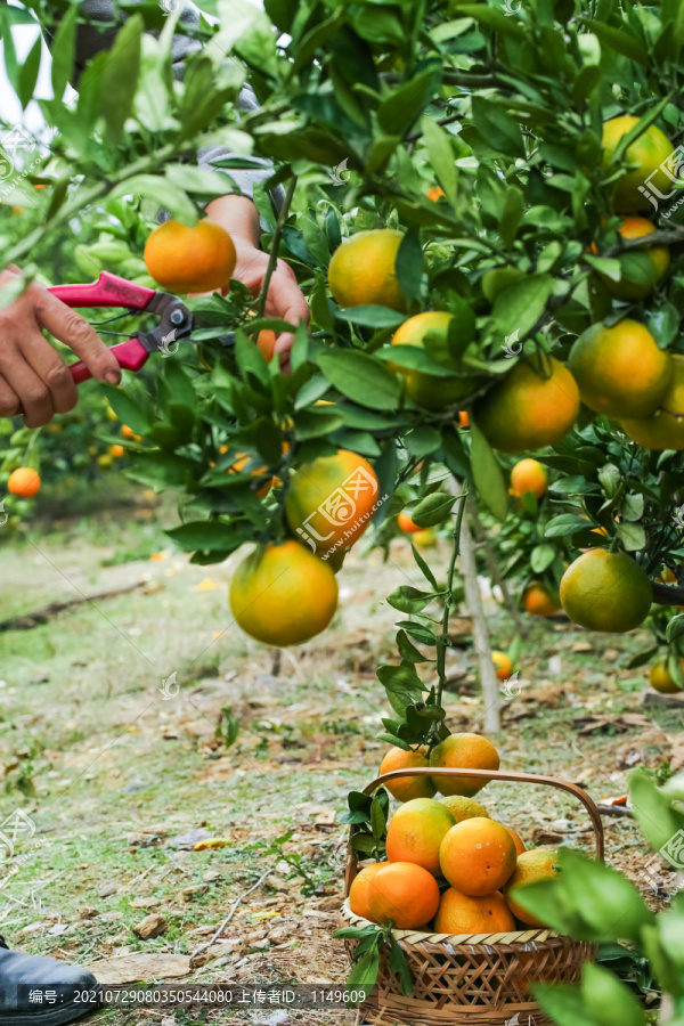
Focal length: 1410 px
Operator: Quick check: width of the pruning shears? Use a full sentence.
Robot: A grasp on the pruning shears requires a jaw opening of about 0.07 m.
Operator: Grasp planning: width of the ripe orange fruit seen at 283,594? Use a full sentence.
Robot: The ripe orange fruit seen at 283,594 is approximately 0.07 m in width.
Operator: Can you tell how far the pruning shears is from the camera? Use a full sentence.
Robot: The range from the camera to the pruning shears is 1.23 m.
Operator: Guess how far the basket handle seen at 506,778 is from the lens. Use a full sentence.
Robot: The distance between the lens and the basket handle seen at 506,778 is 1.20 m.
